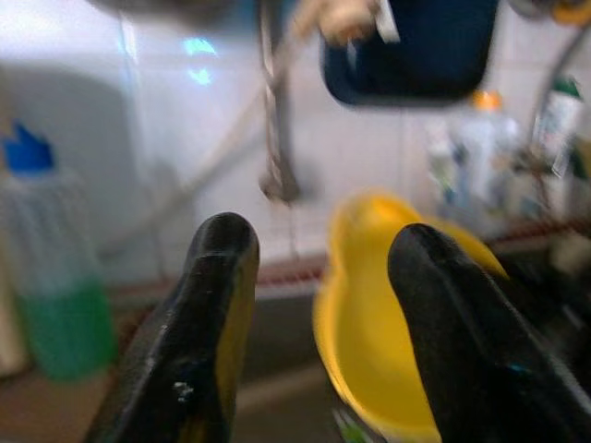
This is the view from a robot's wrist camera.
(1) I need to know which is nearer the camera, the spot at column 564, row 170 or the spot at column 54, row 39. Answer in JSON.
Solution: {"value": "spot at column 54, row 39"}
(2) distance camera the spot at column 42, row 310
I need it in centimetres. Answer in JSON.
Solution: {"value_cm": 29.0}
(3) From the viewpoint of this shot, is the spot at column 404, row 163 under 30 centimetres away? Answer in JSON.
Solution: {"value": false}
